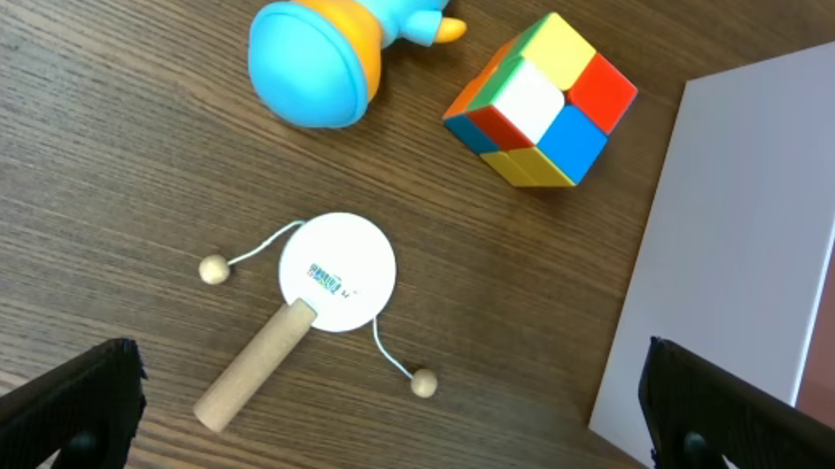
To drag a selection box from the center of the colour cube near column 534, row 115 to the center of the white disc rattle in top-origin pixel coordinates, would the y displacement be positive or negative?
=> positive
To drag a cursor across this photo from the white disc rattle to the colour cube near column 534, row 115, which way would you move the mouse, right or left?
=> right
An arm moving in from the image's right side grabs the first object it reaches horizontally. Which is it, the white disc rattle or the colour cube near column 534, row 115?
=> the colour cube
If this image were a map with north pointing up, which of the white disc rattle or the colour cube near column 534, row 115 would lie further north?
=> the colour cube
